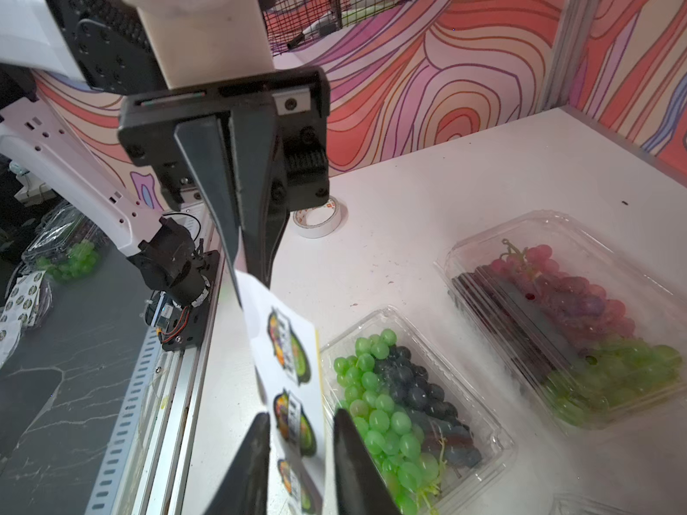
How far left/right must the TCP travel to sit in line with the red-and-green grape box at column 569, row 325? right 260mm
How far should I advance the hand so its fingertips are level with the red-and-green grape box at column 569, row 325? 170mm
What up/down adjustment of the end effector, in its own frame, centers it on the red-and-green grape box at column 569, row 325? down 94mm
